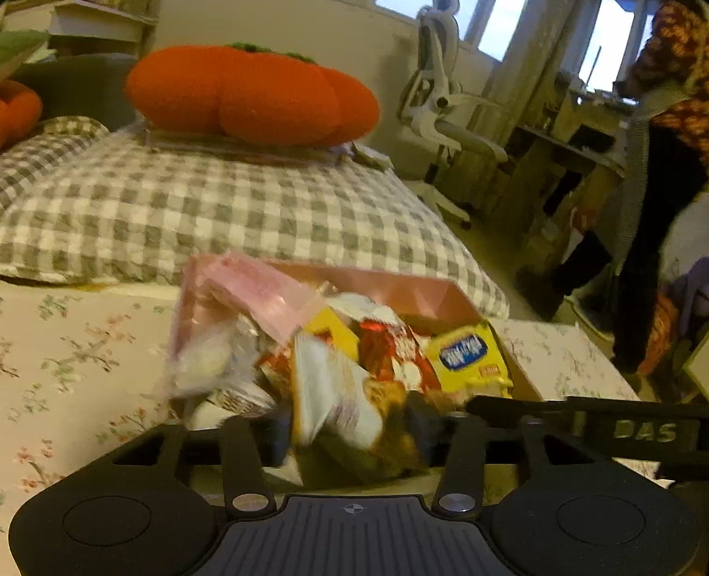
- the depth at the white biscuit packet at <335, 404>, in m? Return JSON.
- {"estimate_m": 0.133}
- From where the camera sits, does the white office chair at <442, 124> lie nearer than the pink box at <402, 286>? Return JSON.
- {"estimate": false}
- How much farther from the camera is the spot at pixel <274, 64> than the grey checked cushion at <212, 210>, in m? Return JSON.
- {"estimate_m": 0.060}
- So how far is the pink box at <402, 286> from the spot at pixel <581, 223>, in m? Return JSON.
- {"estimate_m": 1.567}
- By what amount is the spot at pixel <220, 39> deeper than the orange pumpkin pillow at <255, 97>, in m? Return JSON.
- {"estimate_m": 1.159}
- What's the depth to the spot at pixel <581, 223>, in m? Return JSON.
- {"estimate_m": 1.450}
